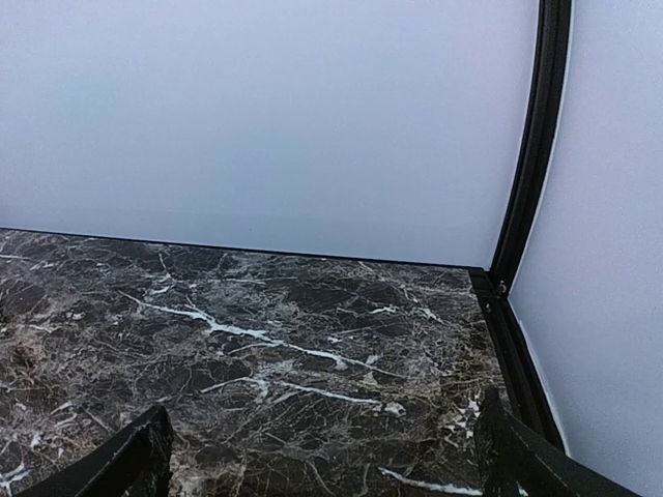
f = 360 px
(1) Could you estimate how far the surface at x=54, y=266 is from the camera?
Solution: 16.3 inches.
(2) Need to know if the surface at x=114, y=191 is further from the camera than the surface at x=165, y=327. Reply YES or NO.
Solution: YES.
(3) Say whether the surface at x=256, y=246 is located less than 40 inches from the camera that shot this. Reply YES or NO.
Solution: YES.
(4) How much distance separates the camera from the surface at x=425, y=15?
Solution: 12.8 inches.
